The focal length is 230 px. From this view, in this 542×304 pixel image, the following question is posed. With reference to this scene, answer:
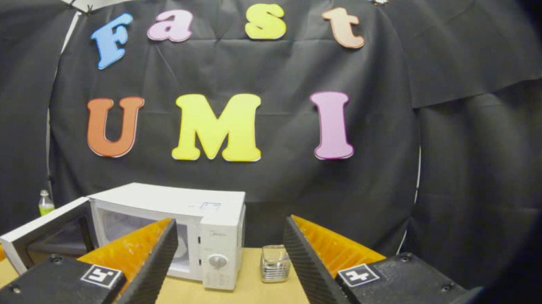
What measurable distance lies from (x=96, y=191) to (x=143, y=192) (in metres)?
0.426

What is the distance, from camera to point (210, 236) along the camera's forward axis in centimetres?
43.4

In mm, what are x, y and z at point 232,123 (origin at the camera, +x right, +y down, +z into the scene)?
(-148, -125, 849)

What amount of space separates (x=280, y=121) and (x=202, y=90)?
0.348 m

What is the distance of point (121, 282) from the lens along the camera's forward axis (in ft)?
0.194

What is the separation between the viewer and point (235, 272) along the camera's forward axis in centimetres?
46.2

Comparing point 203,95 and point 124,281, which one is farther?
point 203,95

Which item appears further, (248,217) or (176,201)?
(248,217)

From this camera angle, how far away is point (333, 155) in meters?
0.863

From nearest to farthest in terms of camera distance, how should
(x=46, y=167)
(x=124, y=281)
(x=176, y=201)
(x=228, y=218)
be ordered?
(x=124, y=281) → (x=228, y=218) → (x=176, y=201) → (x=46, y=167)

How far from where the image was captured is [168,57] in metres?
0.815

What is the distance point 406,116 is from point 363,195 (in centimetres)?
46.0

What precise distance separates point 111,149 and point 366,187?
3.692ft

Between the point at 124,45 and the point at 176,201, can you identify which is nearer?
the point at 176,201

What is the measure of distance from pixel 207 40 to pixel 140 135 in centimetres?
56.7

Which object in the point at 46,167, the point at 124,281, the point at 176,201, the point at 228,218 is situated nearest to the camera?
the point at 124,281

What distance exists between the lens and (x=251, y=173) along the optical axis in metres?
0.848

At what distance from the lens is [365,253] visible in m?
0.100

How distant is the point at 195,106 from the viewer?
83.2 centimetres

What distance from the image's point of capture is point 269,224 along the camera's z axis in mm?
855

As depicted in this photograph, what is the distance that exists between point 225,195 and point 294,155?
330mm

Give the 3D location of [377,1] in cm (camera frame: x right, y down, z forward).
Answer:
(70.7, -94.7, 89.8)

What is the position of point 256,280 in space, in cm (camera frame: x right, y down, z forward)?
(-1.8, 41.9, 53.7)
